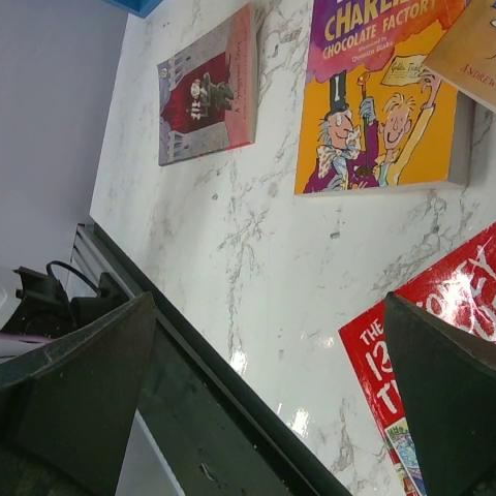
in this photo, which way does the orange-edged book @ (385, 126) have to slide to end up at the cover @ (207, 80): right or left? left
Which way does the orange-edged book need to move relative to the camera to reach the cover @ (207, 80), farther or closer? farther
